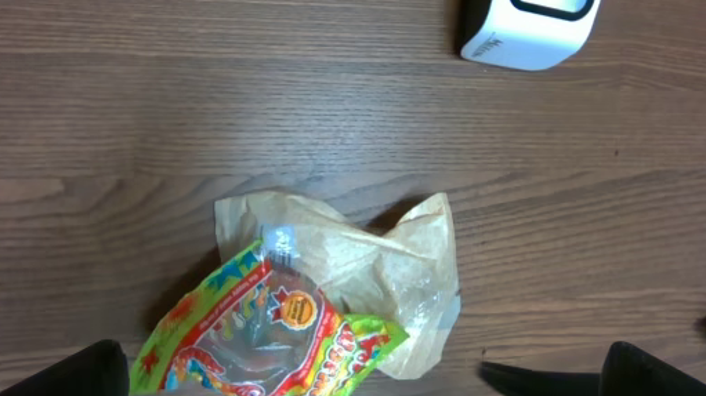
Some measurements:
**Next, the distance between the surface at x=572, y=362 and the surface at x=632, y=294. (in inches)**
A string stretched from the surface at x=572, y=362 to the surface at x=632, y=294 would measure 3.6 in.

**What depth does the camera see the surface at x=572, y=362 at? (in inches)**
The depth of the surface at x=572, y=362 is 16.9 in.

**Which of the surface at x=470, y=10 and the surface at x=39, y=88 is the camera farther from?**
Of the surface at x=470, y=10 and the surface at x=39, y=88, the one sitting further away is the surface at x=470, y=10.

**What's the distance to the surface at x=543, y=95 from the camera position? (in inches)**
Seen from the camera, the surface at x=543, y=95 lies at a depth of 16.2 in.

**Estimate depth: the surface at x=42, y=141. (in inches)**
The camera depth at the surface at x=42, y=141 is 12.5 in.

